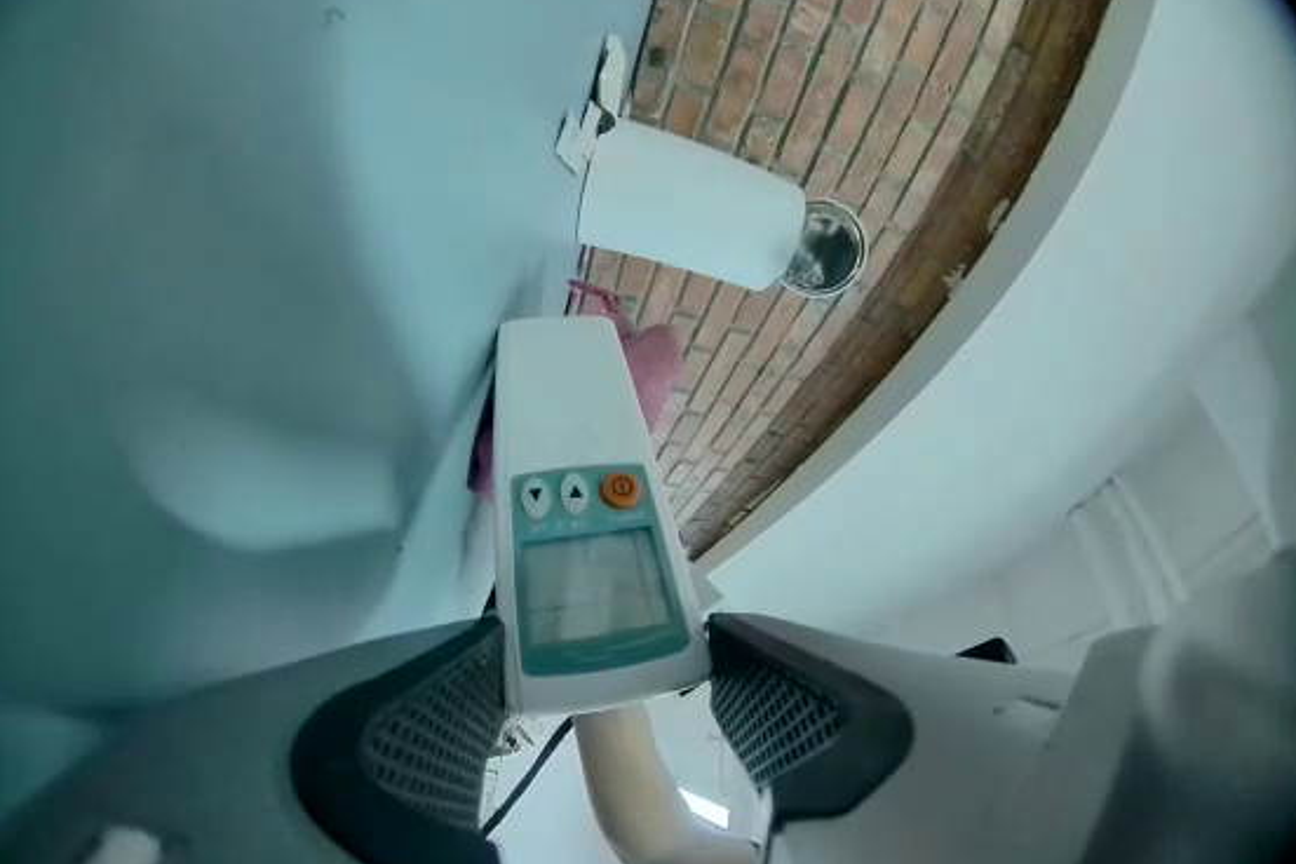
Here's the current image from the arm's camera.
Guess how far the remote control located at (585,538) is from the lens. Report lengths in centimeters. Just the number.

10.0

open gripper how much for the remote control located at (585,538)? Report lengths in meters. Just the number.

0.051

